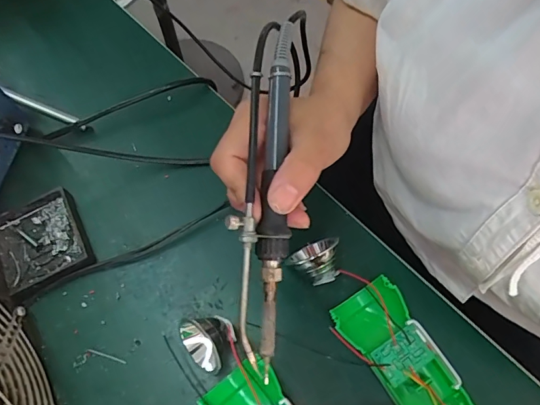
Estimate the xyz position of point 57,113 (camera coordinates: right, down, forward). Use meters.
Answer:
(-0.184, -0.077, 0.368)

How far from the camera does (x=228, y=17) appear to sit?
1232 mm

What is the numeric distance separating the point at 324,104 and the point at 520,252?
14.3cm

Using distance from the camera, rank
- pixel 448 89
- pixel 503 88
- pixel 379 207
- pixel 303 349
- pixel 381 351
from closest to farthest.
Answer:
pixel 503 88
pixel 448 89
pixel 381 351
pixel 303 349
pixel 379 207

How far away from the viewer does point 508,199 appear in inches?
8.99

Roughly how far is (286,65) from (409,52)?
78 millimetres

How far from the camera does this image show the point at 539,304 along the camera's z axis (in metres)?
0.249

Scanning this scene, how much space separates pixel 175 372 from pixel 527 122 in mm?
275

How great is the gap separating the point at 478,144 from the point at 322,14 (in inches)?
43.33

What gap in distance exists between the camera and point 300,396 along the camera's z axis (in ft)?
1.016

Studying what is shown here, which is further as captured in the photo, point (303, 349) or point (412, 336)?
point (303, 349)

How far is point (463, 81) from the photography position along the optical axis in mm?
236

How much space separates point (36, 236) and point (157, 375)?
0.484 ft

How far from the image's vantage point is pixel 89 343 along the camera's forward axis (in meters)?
0.321

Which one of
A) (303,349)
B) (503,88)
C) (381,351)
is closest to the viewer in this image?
(503,88)

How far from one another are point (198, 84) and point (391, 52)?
200 millimetres

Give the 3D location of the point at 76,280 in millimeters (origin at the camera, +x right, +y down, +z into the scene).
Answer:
(-152, 61, 338)

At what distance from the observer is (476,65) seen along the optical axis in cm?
22.9

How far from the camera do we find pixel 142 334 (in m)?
0.324

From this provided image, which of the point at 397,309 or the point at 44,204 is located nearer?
the point at 397,309

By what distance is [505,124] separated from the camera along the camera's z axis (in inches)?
8.63

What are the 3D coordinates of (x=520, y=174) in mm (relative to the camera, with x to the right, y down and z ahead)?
(129, -15, 219)
